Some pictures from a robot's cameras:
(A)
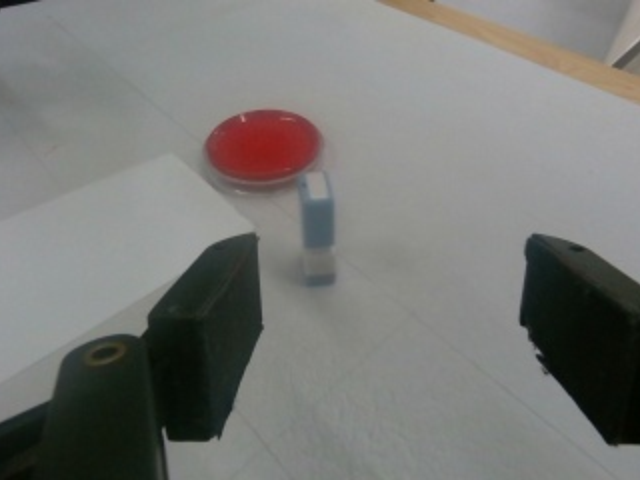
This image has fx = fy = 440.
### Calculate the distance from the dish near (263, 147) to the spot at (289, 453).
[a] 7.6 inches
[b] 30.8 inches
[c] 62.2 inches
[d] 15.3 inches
[a] 7.6 inches

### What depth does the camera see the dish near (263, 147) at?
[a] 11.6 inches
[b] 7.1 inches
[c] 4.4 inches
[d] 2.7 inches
[a] 11.6 inches

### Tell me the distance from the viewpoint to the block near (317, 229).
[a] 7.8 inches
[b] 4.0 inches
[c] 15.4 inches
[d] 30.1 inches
[a] 7.8 inches

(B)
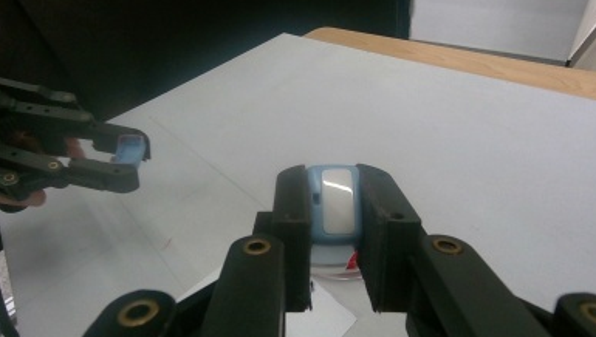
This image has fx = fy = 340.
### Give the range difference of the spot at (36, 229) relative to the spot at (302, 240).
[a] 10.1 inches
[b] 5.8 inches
[a] 10.1 inches

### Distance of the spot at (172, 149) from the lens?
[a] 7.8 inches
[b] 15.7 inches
[b] 15.7 inches

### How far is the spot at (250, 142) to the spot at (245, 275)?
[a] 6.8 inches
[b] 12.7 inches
[b] 12.7 inches

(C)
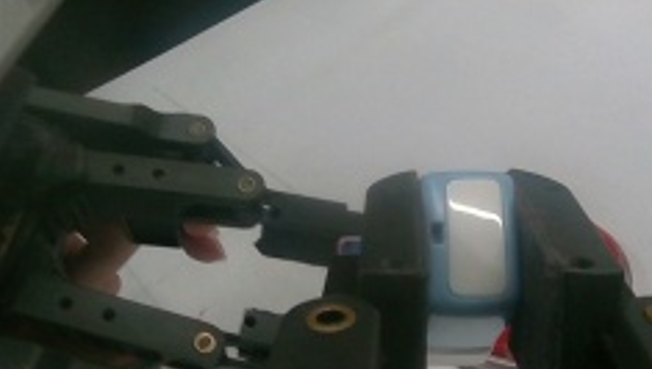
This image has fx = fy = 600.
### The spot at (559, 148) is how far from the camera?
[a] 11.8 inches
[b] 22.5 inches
[a] 11.8 inches

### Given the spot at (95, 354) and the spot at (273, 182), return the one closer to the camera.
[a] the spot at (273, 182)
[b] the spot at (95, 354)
[b] the spot at (95, 354)

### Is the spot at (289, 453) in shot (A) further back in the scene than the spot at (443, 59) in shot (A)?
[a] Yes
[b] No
[b] No

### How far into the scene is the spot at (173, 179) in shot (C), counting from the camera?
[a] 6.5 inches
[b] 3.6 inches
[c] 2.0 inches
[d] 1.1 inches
[a] 6.5 inches

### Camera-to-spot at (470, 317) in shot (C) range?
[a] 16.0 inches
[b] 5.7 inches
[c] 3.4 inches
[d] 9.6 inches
[c] 3.4 inches

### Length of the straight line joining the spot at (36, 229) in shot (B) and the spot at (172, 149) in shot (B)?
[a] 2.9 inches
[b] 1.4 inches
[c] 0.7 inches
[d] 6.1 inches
[d] 6.1 inches

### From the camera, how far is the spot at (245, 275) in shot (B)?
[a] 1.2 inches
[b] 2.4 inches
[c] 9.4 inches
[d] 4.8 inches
[b] 2.4 inches

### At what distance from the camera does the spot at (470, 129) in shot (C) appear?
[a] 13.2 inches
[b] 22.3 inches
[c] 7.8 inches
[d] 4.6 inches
[a] 13.2 inches

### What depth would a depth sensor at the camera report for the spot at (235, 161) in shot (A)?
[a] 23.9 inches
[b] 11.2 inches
[b] 11.2 inches

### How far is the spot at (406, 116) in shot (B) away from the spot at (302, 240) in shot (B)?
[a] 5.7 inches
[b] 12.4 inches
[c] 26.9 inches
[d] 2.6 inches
[b] 12.4 inches

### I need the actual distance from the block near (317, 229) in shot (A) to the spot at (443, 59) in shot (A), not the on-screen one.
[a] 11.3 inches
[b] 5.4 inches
[a] 11.3 inches

